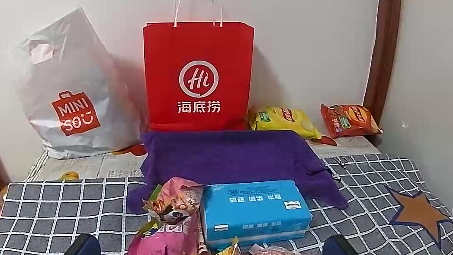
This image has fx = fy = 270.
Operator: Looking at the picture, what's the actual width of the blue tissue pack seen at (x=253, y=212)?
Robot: Around 0.092 meters across.
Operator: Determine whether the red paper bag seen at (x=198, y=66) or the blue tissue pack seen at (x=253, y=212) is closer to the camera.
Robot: The blue tissue pack is closer.
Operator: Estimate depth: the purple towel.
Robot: Around 0.567 meters.
